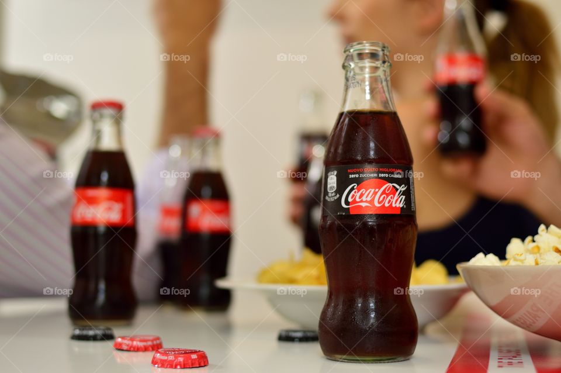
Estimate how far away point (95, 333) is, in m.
0.889
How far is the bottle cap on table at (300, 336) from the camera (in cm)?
89.1
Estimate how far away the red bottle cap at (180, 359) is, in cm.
78.5
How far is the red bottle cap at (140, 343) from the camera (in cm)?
84.1
